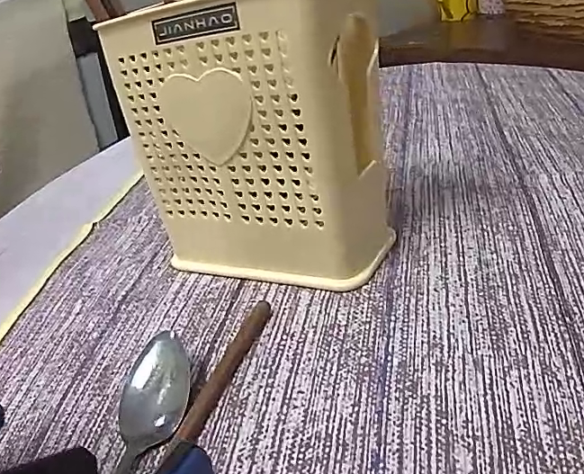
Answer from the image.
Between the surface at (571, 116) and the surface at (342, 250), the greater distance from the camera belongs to the surface at (571, 116).
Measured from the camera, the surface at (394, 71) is 680 mm away.
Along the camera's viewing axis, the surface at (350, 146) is 256 mm out.
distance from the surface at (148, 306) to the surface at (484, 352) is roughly 191 mm
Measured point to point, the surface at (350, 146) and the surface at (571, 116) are 301 mm apart.
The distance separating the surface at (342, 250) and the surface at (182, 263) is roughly 114 mm.
